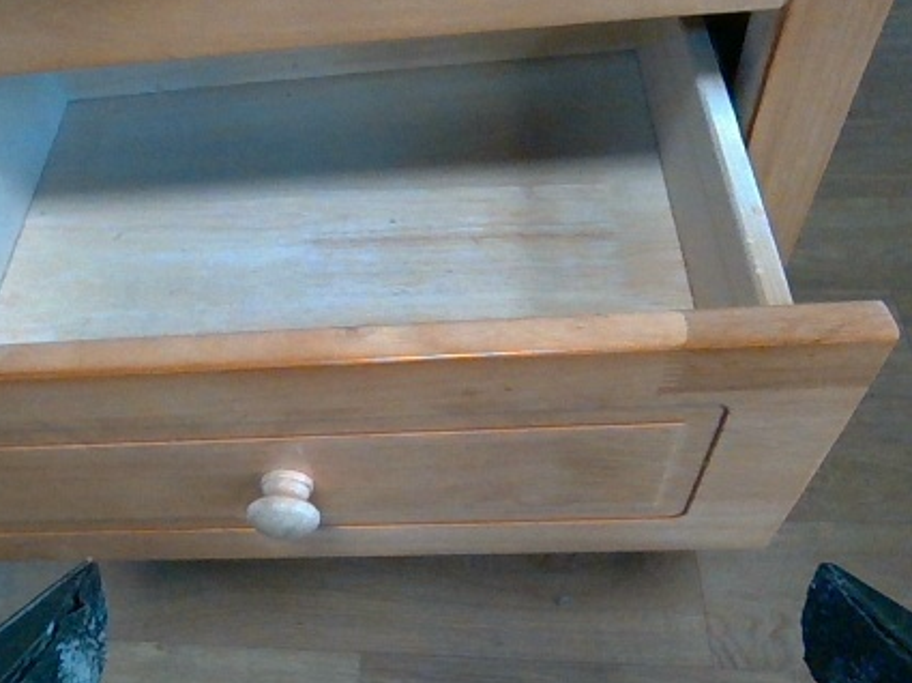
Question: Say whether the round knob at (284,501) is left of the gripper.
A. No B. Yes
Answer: B.

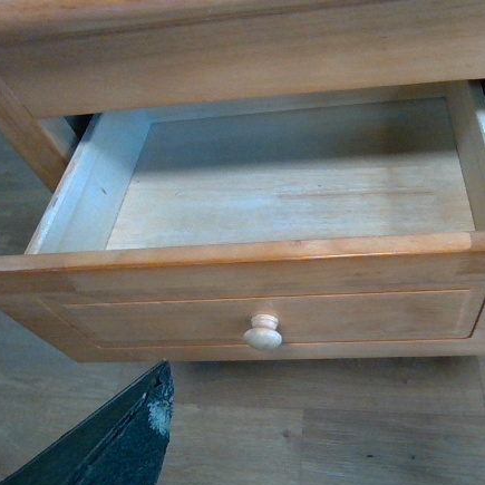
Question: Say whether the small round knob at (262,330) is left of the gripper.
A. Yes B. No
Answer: A.

